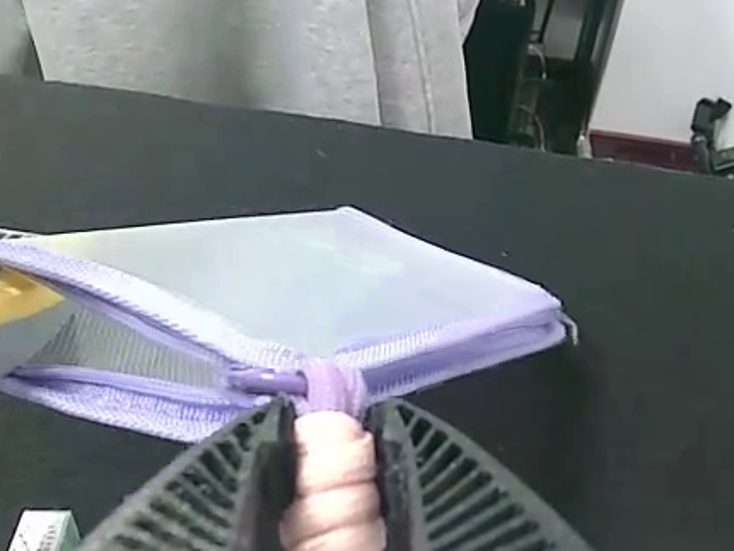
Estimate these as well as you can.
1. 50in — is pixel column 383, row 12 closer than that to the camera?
yep
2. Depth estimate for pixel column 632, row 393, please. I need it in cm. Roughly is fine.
32cm
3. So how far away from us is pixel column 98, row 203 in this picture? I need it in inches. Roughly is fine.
18in
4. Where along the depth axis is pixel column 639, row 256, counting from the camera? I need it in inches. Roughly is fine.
15in
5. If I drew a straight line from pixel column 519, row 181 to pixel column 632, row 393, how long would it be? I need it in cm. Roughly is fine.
17cm
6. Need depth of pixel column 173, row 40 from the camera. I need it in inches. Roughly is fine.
28in
